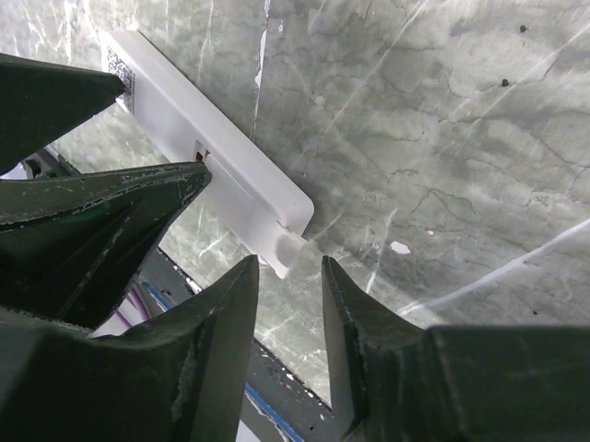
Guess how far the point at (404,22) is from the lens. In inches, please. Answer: The depth is 4.3in.
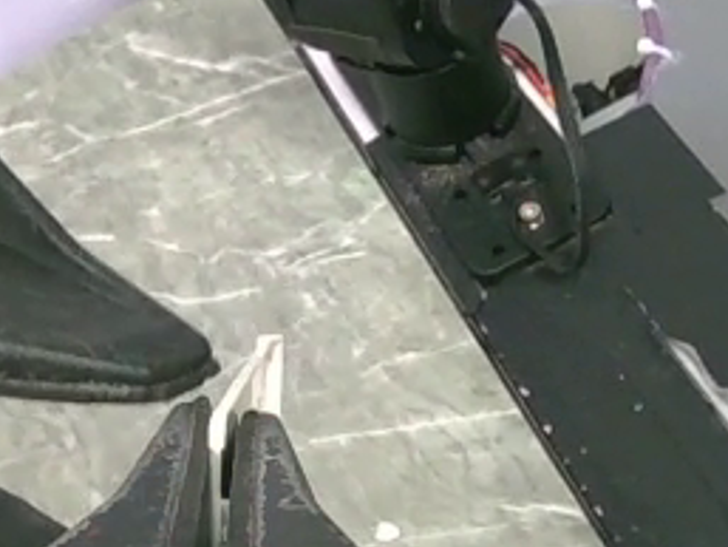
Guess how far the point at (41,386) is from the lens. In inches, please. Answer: The depth is 5.3in.
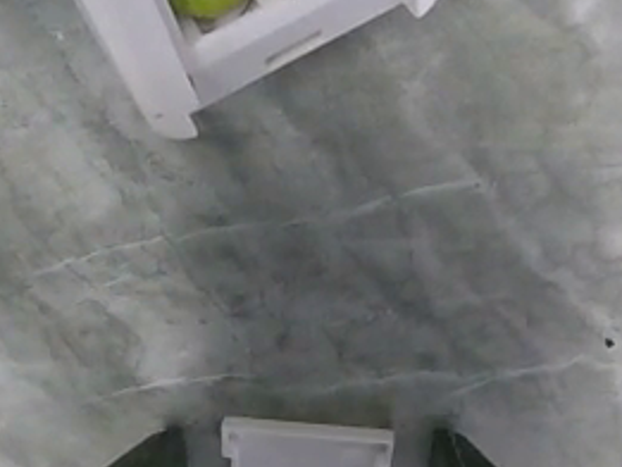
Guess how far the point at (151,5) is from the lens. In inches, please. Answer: The depth is 3.6in.
